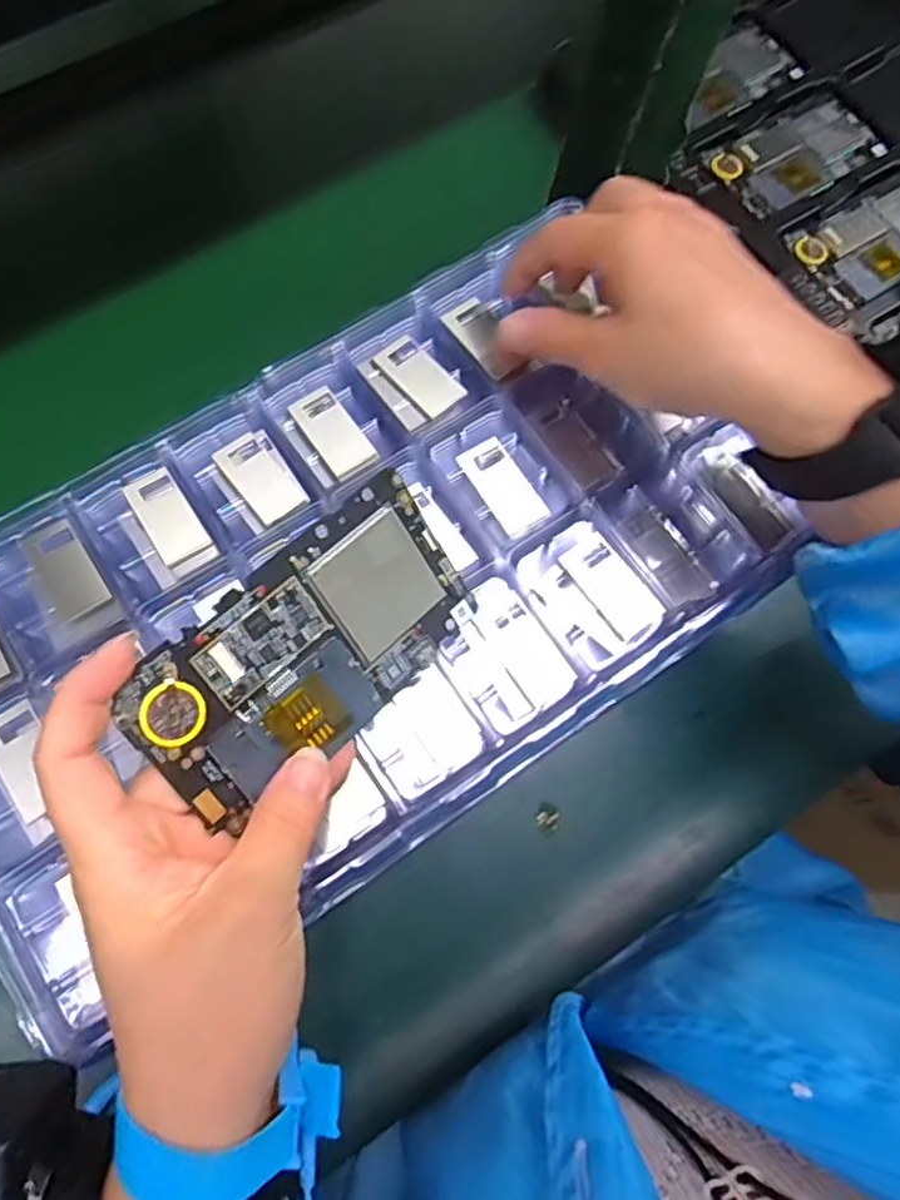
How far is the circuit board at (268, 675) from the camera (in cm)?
24.7
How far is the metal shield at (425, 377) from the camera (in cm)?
33.7
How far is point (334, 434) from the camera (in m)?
0.327
